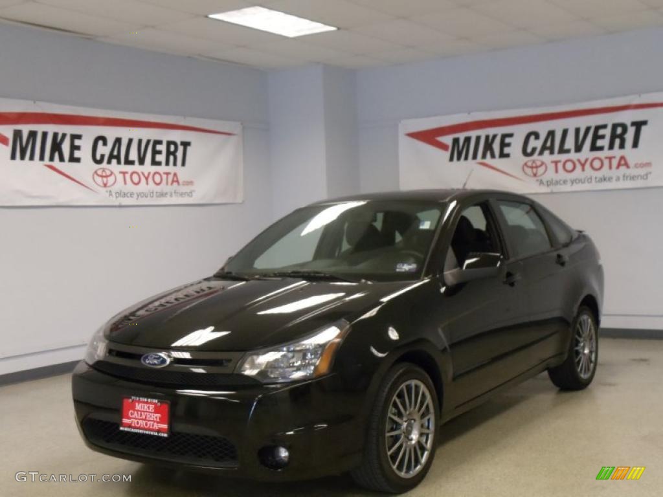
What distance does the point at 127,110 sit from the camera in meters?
7.30

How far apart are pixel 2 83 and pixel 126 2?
50.8 inches

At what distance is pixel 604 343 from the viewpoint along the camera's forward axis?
7215 millimetres

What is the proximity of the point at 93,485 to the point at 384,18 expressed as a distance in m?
4.24

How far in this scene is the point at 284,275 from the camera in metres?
4.04

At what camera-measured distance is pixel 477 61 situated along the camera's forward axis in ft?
27.0

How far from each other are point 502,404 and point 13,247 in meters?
3.82

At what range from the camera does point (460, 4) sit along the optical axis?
6238 millimetres

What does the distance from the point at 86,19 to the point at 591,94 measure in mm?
4459

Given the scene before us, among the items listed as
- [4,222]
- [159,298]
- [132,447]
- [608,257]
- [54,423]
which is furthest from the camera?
[608,257]

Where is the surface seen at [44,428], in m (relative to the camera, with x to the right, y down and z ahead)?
(-1.71, 1.07, 4.98)

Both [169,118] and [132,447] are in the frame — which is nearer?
[132,447]

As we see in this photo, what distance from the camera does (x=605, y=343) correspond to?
725 centimetres

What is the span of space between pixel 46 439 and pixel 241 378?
2.08m

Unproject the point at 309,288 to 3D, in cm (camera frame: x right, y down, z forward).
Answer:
(-10, 18, 375)

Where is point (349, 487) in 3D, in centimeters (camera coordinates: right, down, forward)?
(8, 104, 362)

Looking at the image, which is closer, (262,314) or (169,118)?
(262,314)

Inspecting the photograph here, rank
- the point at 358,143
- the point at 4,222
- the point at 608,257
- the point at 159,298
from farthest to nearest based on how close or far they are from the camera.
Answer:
the point at 358,143 > the point at 608,257 > the point at 4,222 > the point at 159,298

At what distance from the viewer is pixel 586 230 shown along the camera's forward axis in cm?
773

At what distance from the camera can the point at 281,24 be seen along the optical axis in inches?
265

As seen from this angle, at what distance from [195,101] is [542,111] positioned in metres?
3.30

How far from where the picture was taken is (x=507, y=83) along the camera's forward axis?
8086 mm
